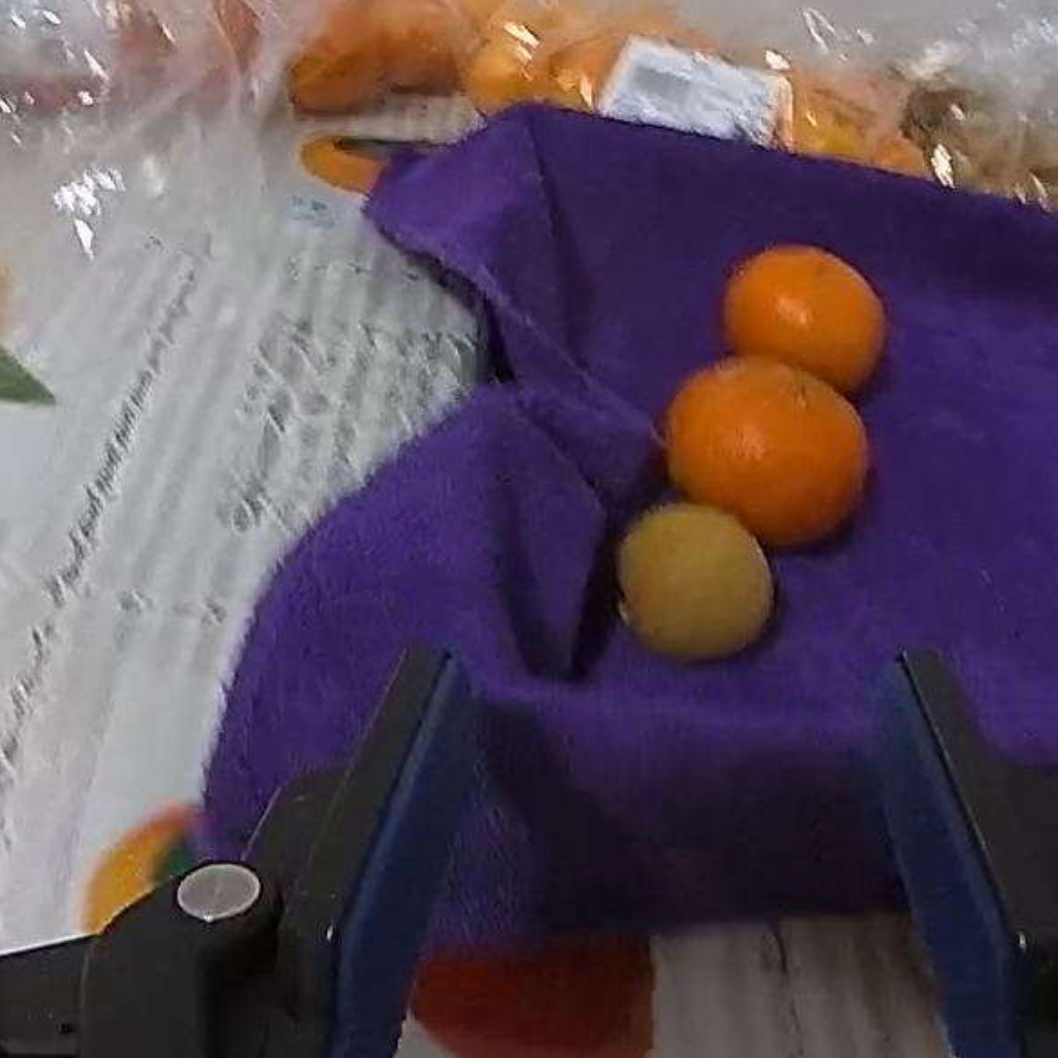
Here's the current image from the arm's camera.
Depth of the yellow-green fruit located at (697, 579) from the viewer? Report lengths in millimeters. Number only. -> 188
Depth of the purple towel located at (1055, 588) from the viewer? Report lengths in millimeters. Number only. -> 239
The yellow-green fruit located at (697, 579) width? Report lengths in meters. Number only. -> 0.027
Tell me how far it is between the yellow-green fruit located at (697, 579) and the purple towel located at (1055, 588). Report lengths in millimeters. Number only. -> 97
